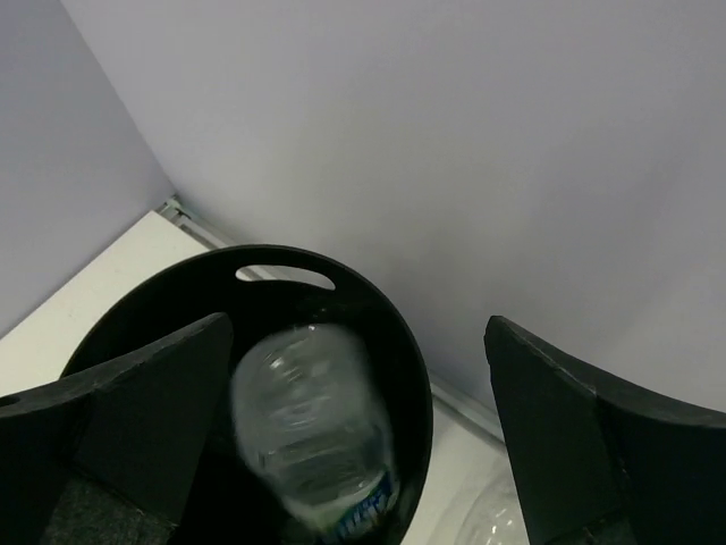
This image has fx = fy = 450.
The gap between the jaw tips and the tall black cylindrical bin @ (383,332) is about 12cm.
